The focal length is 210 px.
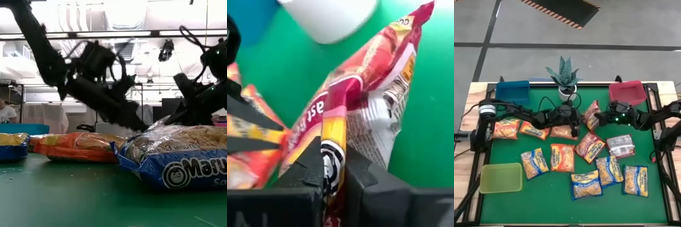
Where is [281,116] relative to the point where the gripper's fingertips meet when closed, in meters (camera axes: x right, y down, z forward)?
(-0.068, -0.015, 0.138)

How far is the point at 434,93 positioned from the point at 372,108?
0.247 feet

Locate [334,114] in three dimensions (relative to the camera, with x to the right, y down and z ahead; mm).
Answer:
(-3, 1, 88)

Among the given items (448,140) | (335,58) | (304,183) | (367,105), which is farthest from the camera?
(335,58)

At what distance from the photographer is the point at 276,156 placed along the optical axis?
19.2 cm

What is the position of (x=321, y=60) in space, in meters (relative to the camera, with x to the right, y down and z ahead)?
(-0.024, -0.066, 0.254)

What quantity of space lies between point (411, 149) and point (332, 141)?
0.285 feet

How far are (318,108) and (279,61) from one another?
0.228m

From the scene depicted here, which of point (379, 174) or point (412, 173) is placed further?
point (412, 173)

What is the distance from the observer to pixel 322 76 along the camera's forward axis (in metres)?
0.238

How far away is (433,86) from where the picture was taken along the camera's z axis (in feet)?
0.533

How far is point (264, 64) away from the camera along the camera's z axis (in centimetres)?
34.0

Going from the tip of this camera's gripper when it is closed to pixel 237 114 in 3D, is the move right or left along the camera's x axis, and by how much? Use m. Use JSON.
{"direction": "left", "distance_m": 0.071}

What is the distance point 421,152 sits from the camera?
14.5 centimetres

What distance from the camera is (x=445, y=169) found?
134 mm

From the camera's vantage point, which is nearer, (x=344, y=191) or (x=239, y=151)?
(x=344, y=191)

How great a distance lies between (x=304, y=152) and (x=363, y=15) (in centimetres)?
19.6

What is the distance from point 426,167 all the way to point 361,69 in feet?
0.267

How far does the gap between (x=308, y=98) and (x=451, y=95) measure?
0.461 ft

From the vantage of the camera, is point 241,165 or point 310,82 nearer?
point 241,165

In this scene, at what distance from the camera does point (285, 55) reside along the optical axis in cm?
31.2

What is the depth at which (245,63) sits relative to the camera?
39.6 cm

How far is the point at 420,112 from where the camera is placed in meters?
0.159

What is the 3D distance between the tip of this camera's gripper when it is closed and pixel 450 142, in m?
0.079

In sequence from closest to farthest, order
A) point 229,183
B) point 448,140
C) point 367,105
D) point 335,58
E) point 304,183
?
1. point 304,183
2. point 367,105
3. point 448,140
4. point 229,183
5. point 335,58

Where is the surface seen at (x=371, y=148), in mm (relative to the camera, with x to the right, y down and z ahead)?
(16, 18, 109)

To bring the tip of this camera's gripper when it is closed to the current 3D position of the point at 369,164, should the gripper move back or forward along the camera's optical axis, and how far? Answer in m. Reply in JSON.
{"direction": "back", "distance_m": 0.033}
